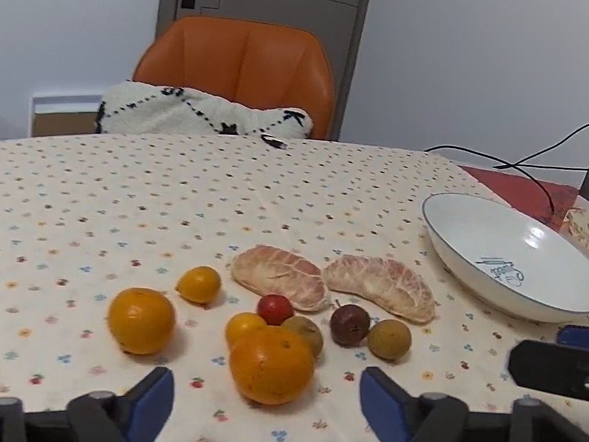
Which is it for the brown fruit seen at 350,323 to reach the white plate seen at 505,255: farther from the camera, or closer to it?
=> Farther.
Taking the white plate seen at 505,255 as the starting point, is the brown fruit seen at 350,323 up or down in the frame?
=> Down.
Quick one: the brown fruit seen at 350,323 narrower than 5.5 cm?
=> Yep.
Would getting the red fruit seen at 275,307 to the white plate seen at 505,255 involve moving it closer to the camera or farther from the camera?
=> Farther.
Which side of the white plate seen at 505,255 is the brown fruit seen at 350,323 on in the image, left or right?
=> Left.
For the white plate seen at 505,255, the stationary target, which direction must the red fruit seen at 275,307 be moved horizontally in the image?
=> Right.
